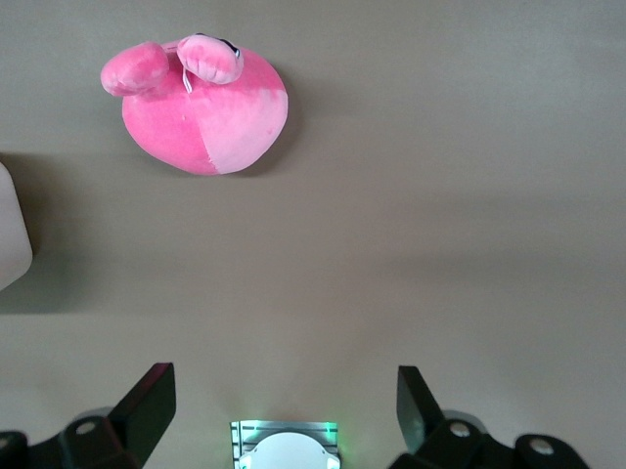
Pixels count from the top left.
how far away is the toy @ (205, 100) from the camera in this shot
36.6 cm.
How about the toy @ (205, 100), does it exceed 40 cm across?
No.
